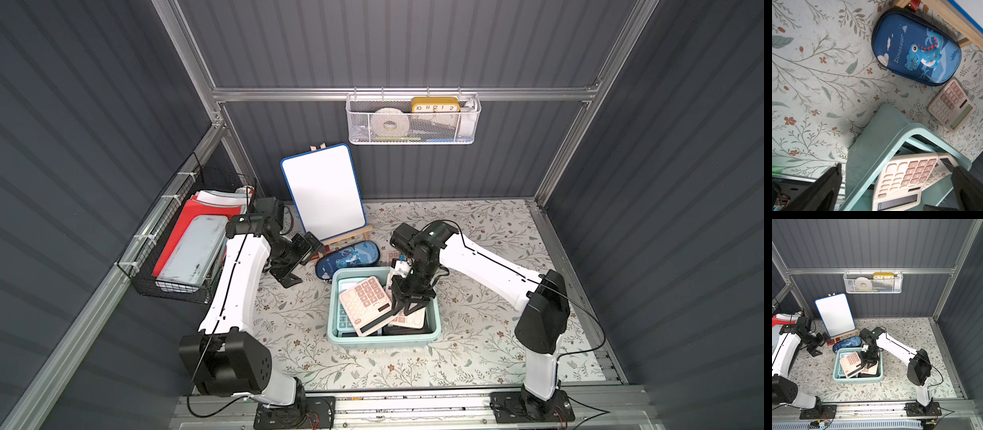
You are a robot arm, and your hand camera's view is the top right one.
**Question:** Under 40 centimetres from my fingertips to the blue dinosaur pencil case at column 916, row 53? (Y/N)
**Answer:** Y

